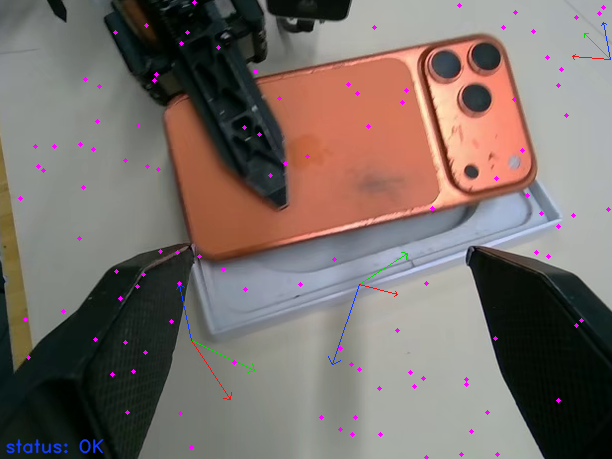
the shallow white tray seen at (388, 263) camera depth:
192 mm
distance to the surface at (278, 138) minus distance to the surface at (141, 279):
88 mm
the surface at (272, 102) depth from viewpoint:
171 mm
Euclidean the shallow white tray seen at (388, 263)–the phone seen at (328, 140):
66 mm
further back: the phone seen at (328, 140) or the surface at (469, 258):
the phone seen at (328, 140)
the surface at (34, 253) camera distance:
197 mm
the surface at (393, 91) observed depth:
180 mm
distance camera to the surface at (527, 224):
205 mm
